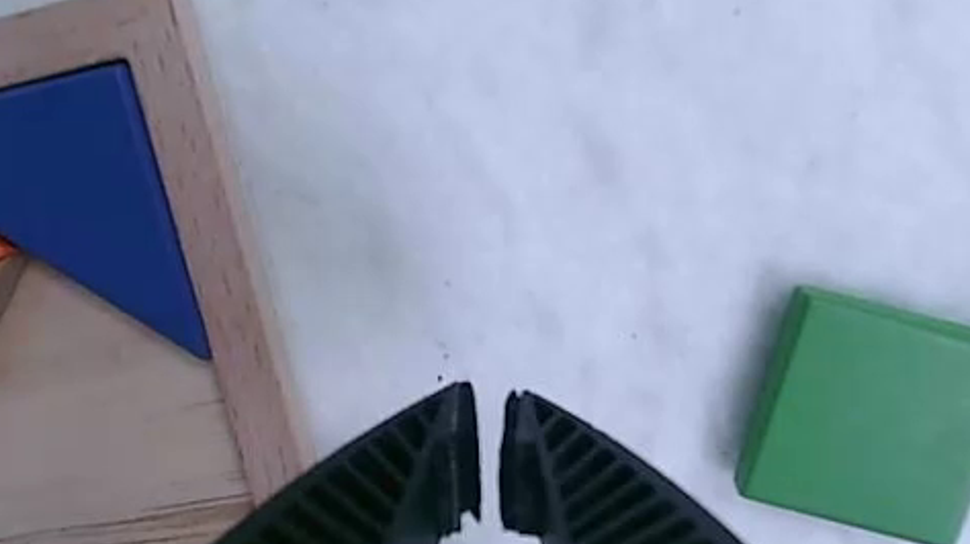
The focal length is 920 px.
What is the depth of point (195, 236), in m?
0.144
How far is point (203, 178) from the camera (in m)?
0.141
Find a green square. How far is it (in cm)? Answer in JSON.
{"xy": [885, 418], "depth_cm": 14.5}
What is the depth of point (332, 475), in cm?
10.8
